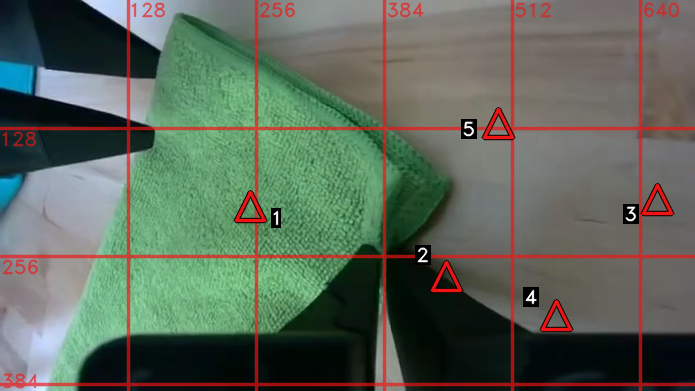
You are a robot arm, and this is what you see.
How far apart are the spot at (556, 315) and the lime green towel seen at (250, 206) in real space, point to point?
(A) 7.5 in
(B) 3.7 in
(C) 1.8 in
(B)
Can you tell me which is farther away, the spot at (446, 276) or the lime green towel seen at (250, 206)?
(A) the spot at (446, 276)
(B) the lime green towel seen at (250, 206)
(B)
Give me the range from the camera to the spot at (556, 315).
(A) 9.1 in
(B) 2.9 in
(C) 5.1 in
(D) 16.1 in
(B)
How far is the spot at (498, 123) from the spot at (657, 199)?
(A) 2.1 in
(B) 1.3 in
(B)
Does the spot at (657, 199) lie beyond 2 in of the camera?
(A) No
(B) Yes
(B)
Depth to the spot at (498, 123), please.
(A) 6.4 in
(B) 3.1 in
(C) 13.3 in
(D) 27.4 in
(B)
